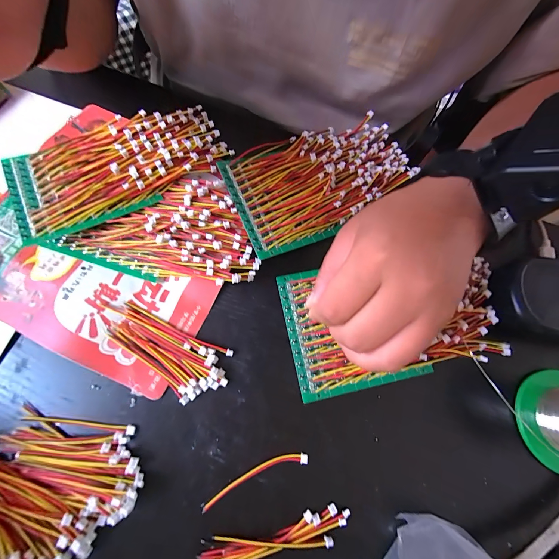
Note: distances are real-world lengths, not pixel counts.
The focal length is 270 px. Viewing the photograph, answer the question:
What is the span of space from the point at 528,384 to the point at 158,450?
0.266m

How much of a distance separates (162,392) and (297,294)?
4.74 inches

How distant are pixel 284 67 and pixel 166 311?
0.731ft

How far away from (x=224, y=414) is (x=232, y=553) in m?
0.076

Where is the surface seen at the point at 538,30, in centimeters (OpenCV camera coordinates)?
(18.3, -17.6, 18.7)

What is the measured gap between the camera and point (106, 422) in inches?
7.09

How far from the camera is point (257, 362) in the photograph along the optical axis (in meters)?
0.197

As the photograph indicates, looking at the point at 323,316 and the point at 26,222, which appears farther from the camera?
the point at 26,222

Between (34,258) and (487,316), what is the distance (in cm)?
34.3

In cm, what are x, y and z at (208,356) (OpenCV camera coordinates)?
(-5.1, 5.5, 18.9)

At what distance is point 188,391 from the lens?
0.182 m

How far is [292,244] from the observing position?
0.215 meters

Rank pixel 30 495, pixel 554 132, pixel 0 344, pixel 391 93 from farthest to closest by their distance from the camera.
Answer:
pixel 391 93 > pixel 0 344 > pixel 30 495 > pixel 554 132

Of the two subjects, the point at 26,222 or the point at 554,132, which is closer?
the point at 554,132

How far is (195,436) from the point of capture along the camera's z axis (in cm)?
17.9

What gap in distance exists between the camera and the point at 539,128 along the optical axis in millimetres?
133

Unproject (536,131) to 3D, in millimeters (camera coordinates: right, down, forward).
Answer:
(128, -74, 133)

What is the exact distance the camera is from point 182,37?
0.754ft

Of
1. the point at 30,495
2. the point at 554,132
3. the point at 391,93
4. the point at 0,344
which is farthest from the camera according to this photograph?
the point at 391,93

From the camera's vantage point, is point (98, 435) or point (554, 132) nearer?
point (554, 132)

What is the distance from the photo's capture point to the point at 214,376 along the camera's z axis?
18.3 cm

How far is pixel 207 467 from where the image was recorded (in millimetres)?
174
